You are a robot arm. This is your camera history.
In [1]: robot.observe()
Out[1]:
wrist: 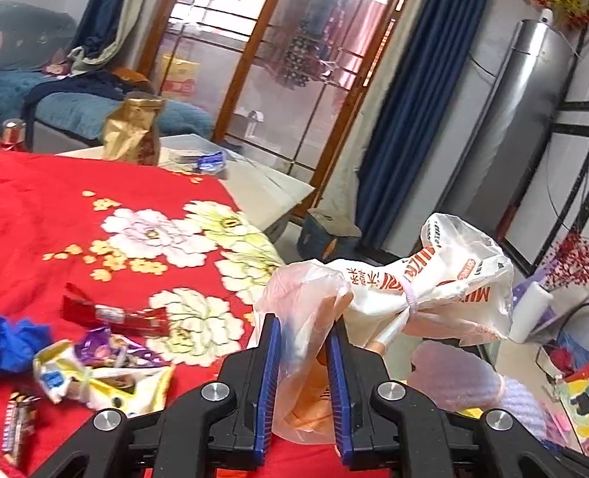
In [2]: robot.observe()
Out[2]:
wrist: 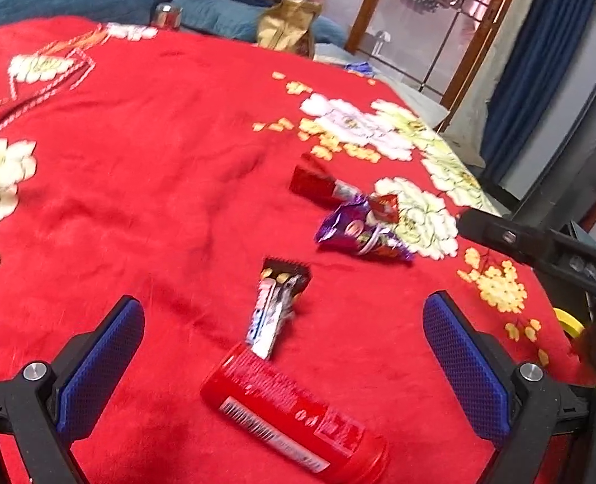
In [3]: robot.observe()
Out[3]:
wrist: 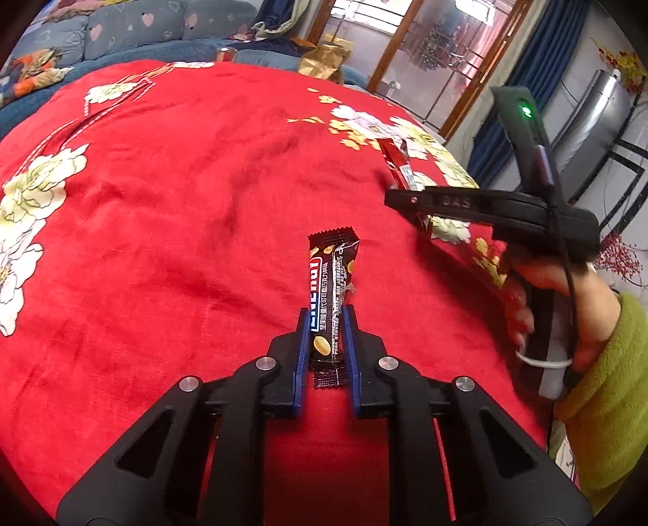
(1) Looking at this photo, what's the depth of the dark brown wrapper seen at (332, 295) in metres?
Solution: 0.1 m
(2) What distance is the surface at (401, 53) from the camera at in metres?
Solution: 1.6 m
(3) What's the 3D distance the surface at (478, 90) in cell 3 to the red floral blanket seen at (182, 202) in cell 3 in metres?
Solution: 2.3 m
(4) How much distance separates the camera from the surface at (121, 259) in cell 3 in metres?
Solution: 0.1 m
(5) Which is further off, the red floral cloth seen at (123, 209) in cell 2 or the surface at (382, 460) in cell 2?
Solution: the red floral cloth seen at (123, 209) in cell 2
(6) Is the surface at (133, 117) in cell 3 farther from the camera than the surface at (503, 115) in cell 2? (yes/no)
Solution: no
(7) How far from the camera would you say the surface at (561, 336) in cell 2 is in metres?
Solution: 0.3 m
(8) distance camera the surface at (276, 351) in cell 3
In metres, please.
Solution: 0.1 m
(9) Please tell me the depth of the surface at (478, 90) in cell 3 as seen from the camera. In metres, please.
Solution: 1.4 m
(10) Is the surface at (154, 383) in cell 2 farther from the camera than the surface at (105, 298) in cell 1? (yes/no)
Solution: no
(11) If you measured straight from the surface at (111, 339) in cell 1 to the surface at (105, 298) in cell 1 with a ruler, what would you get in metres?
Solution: 0.1 m
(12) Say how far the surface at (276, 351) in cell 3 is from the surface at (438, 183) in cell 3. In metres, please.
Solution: 0.3 m
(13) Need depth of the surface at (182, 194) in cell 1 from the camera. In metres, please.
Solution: 0.6 m
